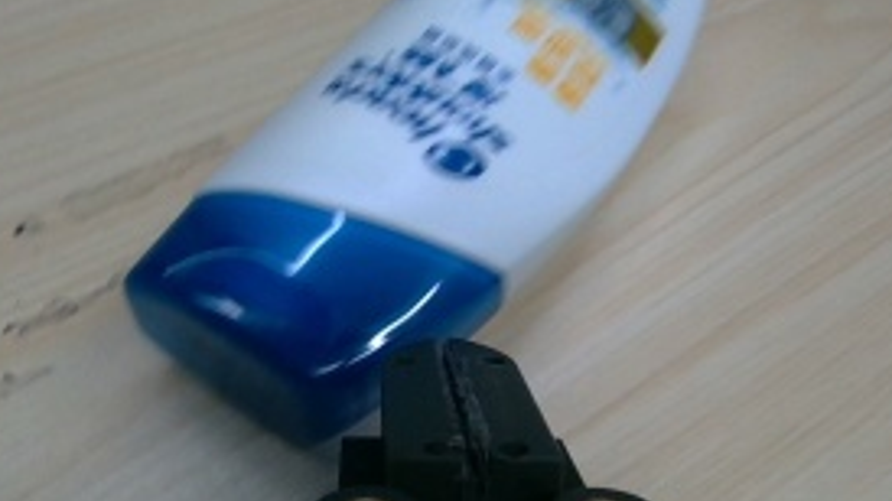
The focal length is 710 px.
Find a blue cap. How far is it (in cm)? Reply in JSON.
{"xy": [281, 291], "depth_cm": 10.9}
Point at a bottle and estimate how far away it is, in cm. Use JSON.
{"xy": [382, 213], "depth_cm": 11.4}
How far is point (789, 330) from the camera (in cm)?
14.5
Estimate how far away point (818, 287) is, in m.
0.151
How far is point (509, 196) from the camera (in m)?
0.122
